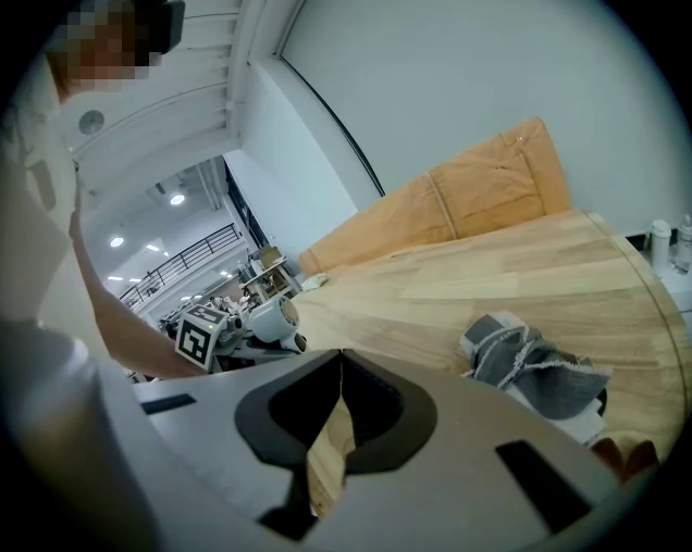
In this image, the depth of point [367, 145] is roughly 0.855 metres.
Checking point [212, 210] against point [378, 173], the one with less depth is point [378, 173].
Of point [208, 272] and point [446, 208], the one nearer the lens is point [446, 208].
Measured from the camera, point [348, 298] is 0.587 metres away.
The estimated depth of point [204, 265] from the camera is 4.849 metres.
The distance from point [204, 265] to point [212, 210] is 2.136 metres.
